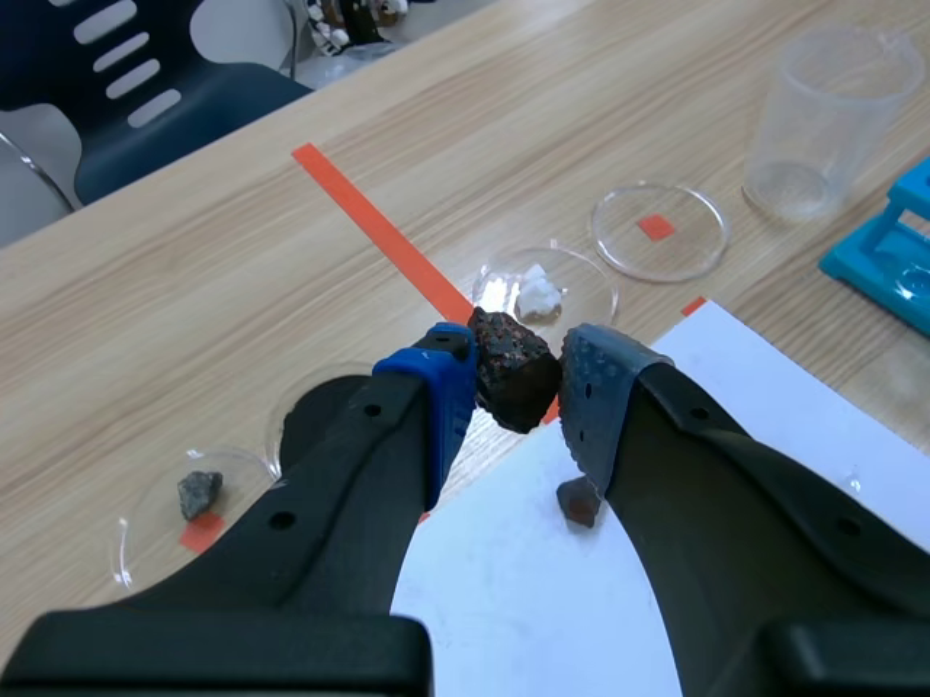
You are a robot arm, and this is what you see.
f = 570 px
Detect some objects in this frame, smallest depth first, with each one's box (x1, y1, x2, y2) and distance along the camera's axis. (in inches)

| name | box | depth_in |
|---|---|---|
| white paper sheet | [392, 303, 930, 697] | 10.9 |
| gray rock | [177, 470, 224, 521] | 11.9 |
| clear petri dish | [110, 447, 276, 592] | 12.2 |
| clear petri dish | [264, 362, 373, 476] | 13.8 |
| white rock | [516, 264, 561, 321] | 14.1 |
| clear plastic beaker | [744, 26, 924, 221] | 14.6 |
| clear petri dish | [472, 242, 619, 353] | 14.8 |
| clear petri dish | [591, 182, 731, 283] | 15.7 |
| dark blue chair | [0, 0, 311, 203] | 35.0 |

